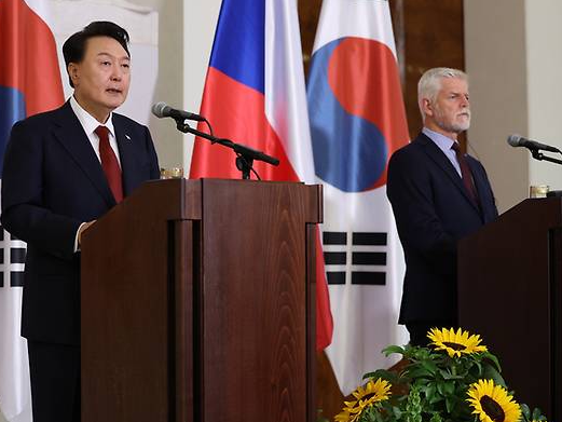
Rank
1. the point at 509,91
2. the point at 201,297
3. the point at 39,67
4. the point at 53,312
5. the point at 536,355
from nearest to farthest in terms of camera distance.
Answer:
the point at 201,297 → the point at 53,312 → the point at 536,355 → the point at 39,67 → the point at 509,91

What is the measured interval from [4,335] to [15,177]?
2105 millimetres

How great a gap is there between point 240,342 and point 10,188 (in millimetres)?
1238

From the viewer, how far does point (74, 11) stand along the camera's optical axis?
9195 millimetres

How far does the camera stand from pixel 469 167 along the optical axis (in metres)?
7.87

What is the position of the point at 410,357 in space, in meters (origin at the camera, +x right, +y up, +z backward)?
(0.32, -0.36, -5.22)

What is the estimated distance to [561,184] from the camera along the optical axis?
10934mm

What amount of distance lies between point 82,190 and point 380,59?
403 cm

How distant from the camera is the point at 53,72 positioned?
8.12 m

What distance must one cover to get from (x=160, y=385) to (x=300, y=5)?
7.14m

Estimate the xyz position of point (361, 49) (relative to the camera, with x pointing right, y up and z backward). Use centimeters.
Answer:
(36, 73, -952)

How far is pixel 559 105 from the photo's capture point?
11.1 metres

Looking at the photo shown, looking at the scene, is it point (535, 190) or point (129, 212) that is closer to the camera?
point (129, 212)

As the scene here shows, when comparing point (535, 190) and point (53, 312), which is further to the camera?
point (535, 190)

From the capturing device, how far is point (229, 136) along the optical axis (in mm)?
8764

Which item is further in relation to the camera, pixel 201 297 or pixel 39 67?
pixel 39 67

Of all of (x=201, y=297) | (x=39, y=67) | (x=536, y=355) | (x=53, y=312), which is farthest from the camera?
(x=39, y=67)

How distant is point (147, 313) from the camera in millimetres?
4623

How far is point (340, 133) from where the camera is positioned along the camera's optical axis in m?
9.35

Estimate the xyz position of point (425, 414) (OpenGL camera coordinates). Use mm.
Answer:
(346, -488, -5086)

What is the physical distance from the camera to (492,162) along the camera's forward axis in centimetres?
1138

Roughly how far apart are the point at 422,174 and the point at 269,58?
5.37 ft

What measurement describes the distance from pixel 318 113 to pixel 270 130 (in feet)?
1.65
